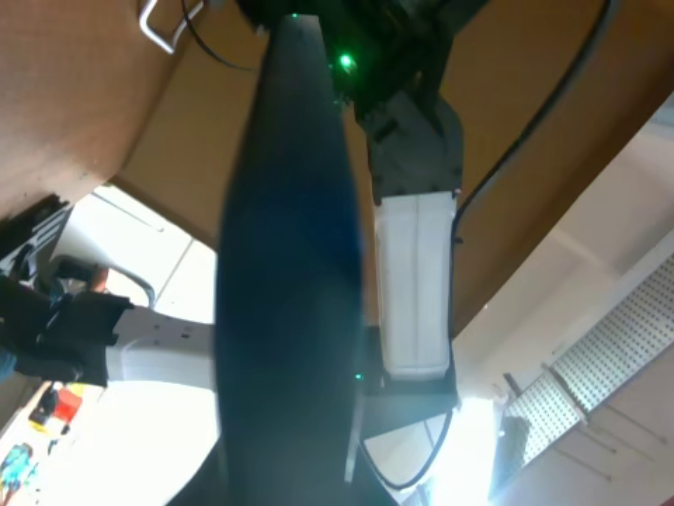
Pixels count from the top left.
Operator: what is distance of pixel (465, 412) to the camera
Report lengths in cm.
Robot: ~265.3 cm.
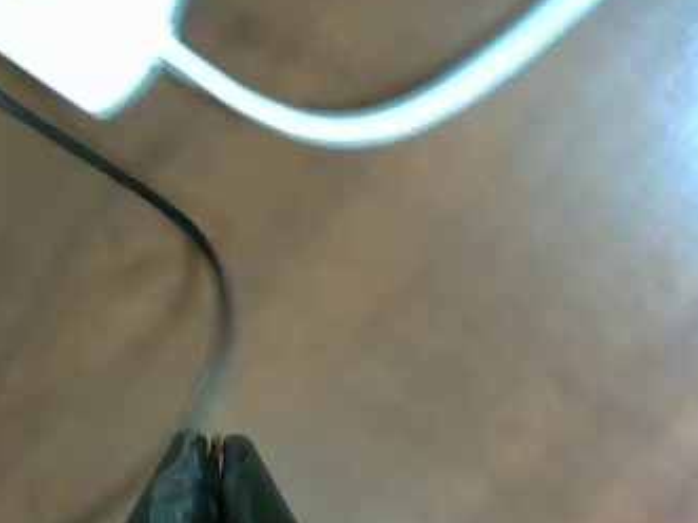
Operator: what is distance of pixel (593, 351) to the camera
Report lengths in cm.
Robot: ~28.7 cm.
